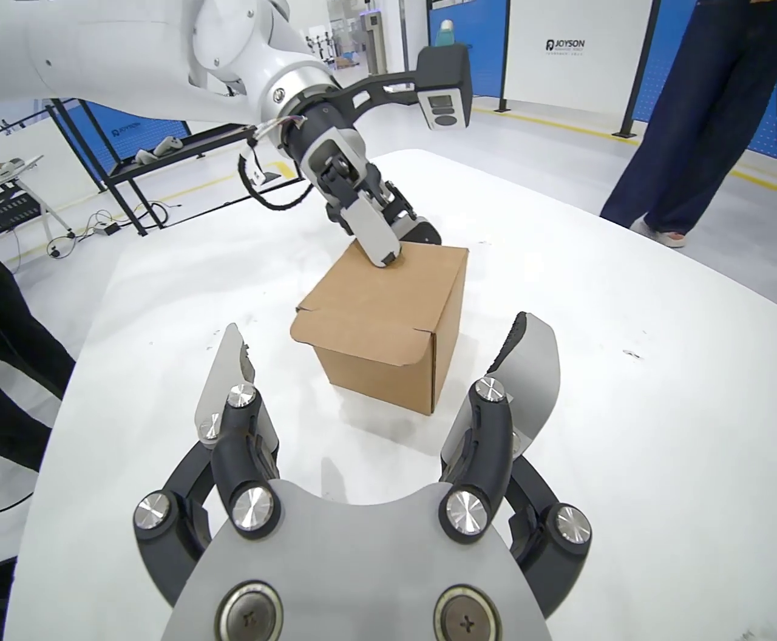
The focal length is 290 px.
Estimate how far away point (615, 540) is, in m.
0.130
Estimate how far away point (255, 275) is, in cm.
35.9
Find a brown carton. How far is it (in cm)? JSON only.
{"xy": [381, 332], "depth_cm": 15.9}
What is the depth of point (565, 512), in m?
0.067
